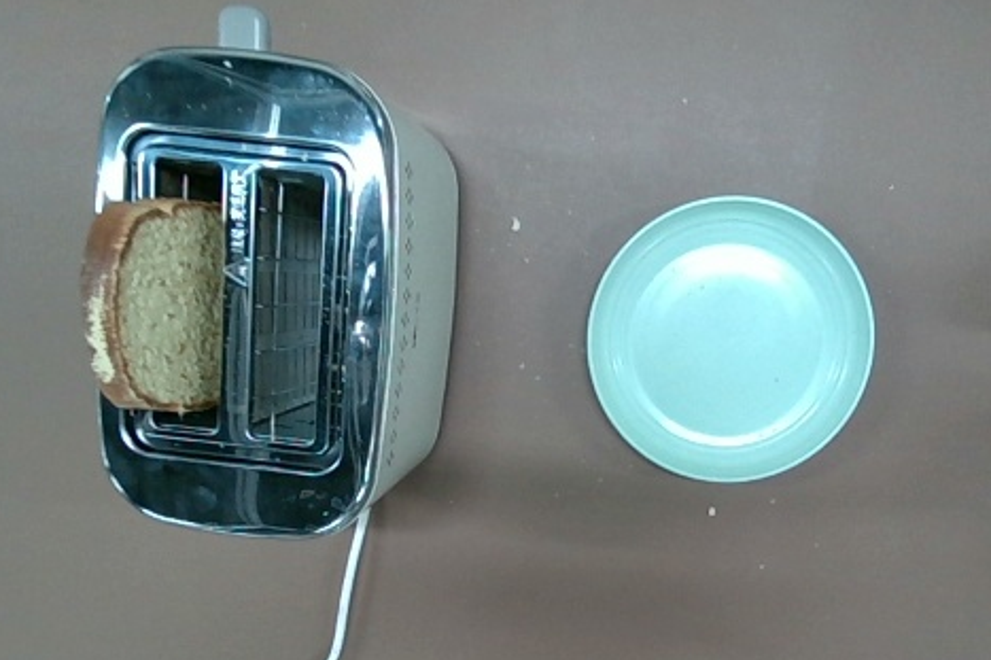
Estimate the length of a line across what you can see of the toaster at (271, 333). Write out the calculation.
Real size ≈ 24.2 cm
Edges: (264, 533), (282, 56)
Size in pixels = √((282 - 264)² + (533 - 56)²) = 477 px
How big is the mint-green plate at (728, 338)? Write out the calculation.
Real size ≈ 19.8 cm
Edges: (588, 339), (873, 339)
Size in pixels = 873 - 588 = 285 px
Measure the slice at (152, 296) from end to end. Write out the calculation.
Real size ≈ 10.0 cm
Edges: (150, 408), (154, 200)
Size in pixels = √((154 - 150)² + (408 - 200)²) = 208 px
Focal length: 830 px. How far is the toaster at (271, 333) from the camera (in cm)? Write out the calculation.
Distance = focal length · real size / size in pixels = 830 · 24.2 / 477 = 42.1 cm
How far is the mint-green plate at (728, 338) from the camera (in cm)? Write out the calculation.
Distance = focal length · real size / size in pixels = 830 · 19.8 / 285 = 57.7 cm
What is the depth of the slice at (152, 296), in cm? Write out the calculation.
Distance = focal length · real size / size in pixels = 830 · 10.0 / 208 = 39.9 cm
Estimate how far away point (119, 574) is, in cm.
64.6
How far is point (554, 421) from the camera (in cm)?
61.1
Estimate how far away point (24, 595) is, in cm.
65.3
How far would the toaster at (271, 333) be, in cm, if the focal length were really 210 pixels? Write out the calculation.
Distance = focal length · real size / size in pixels = 210 · 24.2 / 477 = 10.7 cm
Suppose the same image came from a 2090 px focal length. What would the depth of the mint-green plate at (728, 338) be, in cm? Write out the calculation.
Distance = focal length · real size / size in pixels = 2090 · 19.8 / 285 = 145.2 cm
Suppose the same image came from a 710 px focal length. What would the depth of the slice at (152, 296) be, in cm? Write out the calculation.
Distance = focal length · real size / size in pixels = 710 · 10.0 / 208 = 34.1 cm
